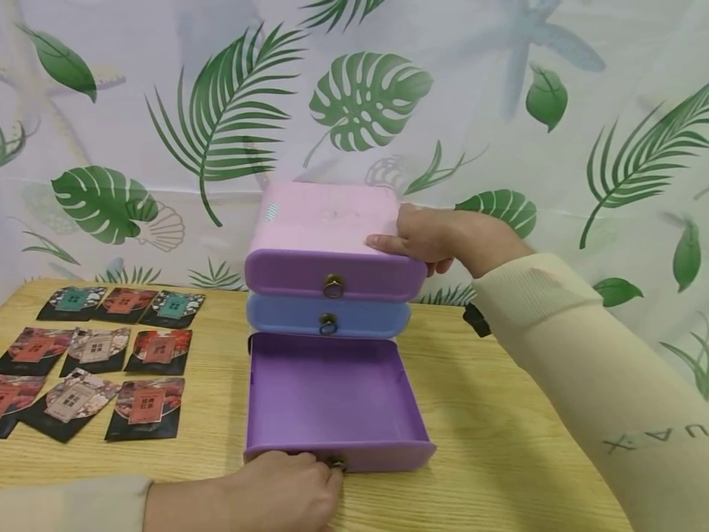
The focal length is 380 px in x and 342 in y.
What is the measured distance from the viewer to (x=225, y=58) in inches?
16.86

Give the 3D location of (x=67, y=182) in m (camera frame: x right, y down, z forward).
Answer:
(-0.406, -0.132, 0.490)

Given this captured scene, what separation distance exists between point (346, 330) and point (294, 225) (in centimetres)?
15.9

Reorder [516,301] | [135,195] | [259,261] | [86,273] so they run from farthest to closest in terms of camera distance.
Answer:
[86,273] → [135,195] → [259,261] → [516,301]

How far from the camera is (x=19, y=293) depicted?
22.17 inches

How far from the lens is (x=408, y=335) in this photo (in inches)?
25.17

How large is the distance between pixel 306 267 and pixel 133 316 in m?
0.339

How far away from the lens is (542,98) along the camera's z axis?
0.514m

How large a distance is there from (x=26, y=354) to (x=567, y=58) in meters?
0.807

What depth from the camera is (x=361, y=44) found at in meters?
0.450

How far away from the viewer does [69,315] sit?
0.540 m

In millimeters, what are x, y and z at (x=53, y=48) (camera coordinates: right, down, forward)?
(-334, -269, 382)

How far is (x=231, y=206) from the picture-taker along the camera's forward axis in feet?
1.833

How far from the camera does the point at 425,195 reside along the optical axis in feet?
1.911

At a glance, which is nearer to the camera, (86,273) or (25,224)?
(25,224)

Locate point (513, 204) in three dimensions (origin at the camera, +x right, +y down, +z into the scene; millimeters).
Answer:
(235, -103, 618)

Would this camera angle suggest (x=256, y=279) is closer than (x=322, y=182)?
Yes

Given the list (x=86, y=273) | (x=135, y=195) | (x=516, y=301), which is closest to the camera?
(x=516, y=301)

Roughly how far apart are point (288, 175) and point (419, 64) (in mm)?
223

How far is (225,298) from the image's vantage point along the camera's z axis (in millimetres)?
629

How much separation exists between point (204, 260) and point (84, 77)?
32.0 centimetres

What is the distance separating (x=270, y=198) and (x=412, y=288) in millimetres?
231

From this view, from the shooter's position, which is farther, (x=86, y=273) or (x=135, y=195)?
(x=86, y=273)
